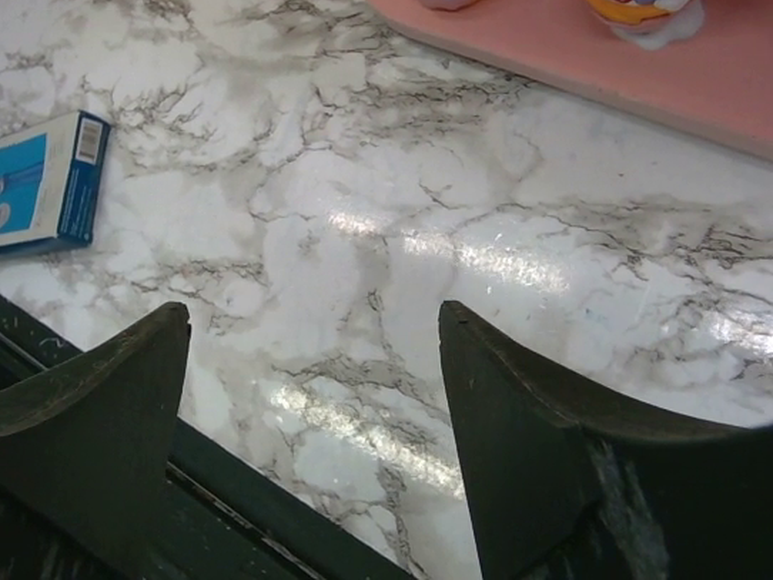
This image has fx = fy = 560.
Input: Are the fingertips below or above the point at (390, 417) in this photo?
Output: above
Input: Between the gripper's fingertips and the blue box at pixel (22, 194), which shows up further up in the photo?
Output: the blue box at pixel (22, 194)
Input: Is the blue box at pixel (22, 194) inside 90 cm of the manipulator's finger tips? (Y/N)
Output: Y
